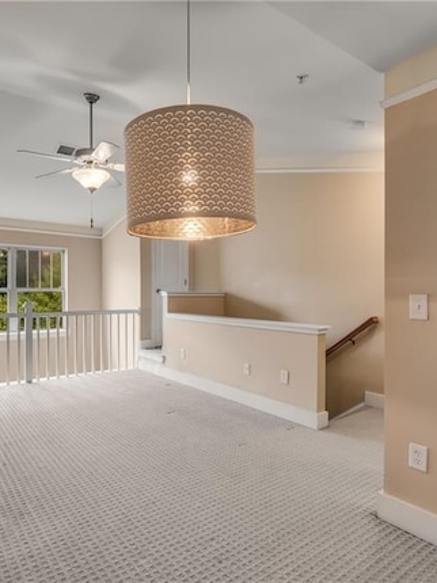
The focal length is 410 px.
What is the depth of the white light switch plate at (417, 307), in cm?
198.0
